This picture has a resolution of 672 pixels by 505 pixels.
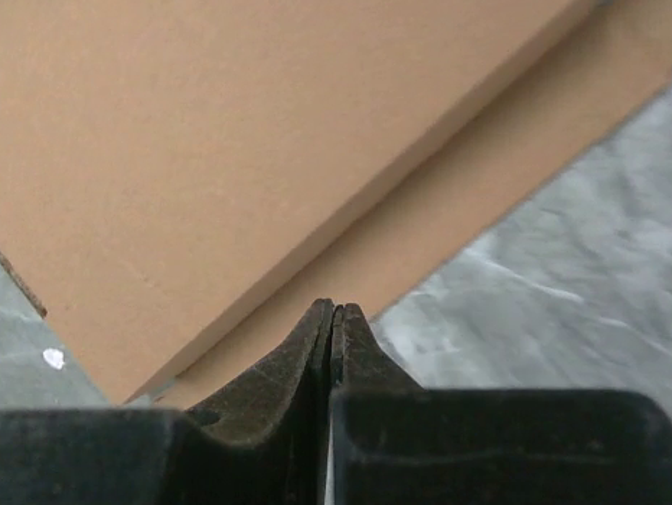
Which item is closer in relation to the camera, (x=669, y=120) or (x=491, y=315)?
(x=669, y=120)

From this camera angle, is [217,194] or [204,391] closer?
[217,194]

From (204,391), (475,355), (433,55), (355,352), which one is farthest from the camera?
(204,391)

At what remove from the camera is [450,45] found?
14.1cm

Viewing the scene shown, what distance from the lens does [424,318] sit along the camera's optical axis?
0.19 meters

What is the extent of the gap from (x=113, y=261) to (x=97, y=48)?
2.58 inches

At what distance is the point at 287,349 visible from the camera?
109mm

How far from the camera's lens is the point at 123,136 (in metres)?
0.17

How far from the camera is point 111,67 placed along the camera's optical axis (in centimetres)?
17.1

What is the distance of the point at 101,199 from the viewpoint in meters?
0.18

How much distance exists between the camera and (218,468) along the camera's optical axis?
0.04 m

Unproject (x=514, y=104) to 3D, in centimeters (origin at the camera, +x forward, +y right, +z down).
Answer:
(16.9, 5.4, -4.5)

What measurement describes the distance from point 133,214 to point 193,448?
0.15 meters

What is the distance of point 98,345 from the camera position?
7.58 inches

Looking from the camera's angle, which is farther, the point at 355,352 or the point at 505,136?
the point at 505,136

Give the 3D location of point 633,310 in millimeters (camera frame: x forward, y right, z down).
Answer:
(171, 92, 18)

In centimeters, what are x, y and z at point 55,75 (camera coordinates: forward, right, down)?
(17.7, -8.7, -5.5)

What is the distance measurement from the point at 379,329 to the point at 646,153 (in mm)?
100

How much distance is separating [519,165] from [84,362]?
6.21 inches

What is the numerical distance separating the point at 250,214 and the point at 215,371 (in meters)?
0.08

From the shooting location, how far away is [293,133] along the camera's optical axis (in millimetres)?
158

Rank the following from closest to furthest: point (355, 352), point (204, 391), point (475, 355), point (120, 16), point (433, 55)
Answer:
point (355, 352), point (433, 55), point (120, 16), point (475, 355), point (204, 391)

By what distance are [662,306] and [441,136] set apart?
0.280ft
